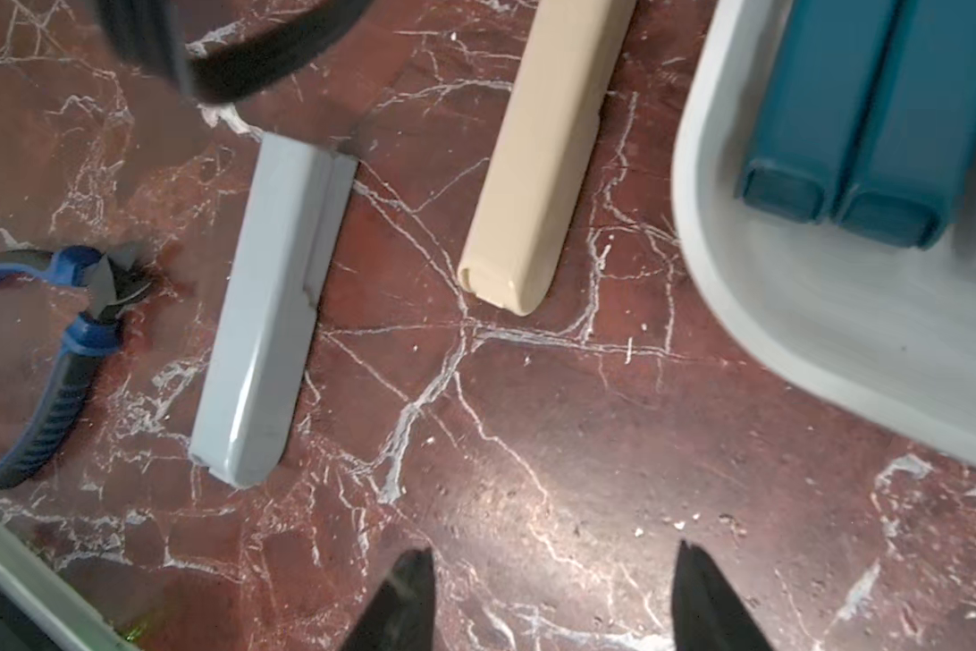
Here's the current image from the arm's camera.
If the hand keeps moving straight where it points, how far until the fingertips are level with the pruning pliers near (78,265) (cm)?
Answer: 20.9 centimeters
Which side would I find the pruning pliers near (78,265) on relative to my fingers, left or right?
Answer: left
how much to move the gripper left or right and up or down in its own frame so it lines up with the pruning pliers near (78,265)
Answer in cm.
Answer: 24.7 centimeters to the left; 6.3 centimeters down
